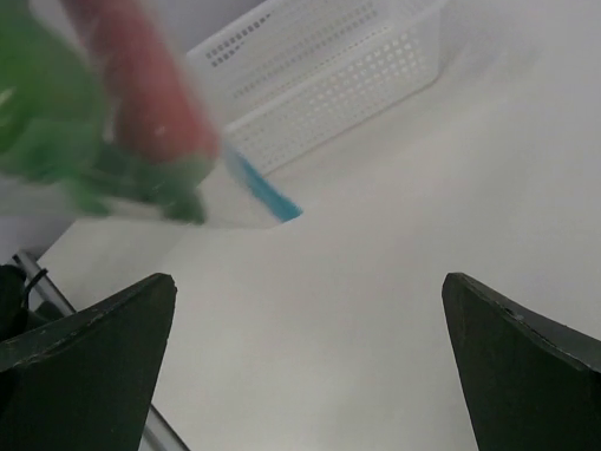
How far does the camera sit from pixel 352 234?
0.46m

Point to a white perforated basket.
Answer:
[337,51]

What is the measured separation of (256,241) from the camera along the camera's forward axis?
20.42 inches

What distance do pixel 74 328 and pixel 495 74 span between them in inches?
20.06

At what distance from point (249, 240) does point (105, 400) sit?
1.388ft

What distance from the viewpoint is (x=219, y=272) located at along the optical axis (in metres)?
0.52

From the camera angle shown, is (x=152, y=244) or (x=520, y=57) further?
(x=152, y=244)

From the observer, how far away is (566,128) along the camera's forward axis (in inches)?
16.03

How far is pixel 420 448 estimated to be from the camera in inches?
12.21

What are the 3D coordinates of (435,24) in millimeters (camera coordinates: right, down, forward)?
(135, -201, 453)

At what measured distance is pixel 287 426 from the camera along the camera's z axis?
0.37 m

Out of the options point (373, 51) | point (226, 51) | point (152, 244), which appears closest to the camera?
point (373, 51)

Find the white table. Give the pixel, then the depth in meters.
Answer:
(472, 169), 0.431 meters

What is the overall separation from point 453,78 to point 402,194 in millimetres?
173

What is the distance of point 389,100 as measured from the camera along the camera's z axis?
1.753 feet

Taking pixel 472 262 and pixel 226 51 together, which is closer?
pixel 472 262

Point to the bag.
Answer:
(83, 86)

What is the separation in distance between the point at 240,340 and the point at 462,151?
0.932 ft

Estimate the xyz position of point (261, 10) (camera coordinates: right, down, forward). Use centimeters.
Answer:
(-5.5, -30.5, 65.1)

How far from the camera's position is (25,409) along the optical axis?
76 millimetres
